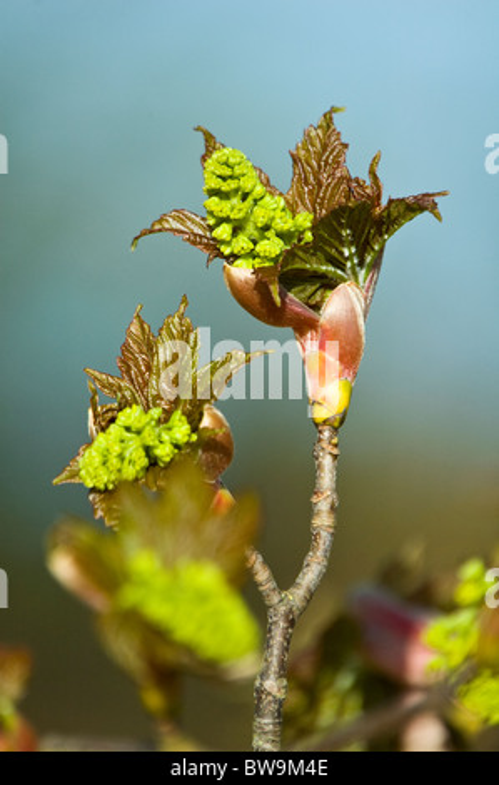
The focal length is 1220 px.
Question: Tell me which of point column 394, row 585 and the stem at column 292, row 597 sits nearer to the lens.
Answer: the stem at column 292, row 597

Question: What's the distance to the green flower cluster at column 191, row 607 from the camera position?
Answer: 21.0cm

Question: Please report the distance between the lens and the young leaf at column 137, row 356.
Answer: 24.1cm

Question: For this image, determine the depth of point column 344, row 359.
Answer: 24.4cm

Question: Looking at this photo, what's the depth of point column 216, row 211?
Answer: 23.0cm

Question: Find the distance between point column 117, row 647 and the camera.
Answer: 21.7cm

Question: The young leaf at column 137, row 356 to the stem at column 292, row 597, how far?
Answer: 5.6cm

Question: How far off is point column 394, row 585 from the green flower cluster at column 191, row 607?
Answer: 7.4cm

